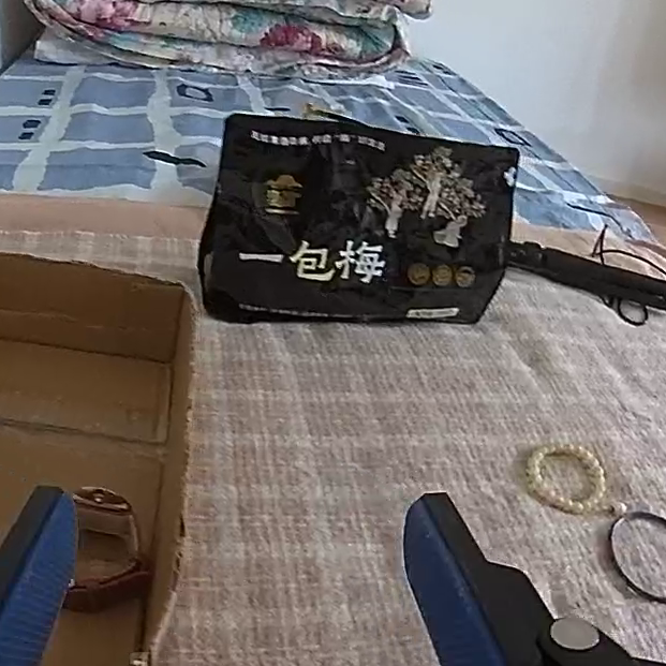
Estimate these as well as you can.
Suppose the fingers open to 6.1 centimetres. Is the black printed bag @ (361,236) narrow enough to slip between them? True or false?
false

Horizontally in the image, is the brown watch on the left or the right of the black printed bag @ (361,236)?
left

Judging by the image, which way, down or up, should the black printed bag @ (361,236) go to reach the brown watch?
down

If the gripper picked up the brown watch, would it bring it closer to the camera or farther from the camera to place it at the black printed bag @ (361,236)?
farther

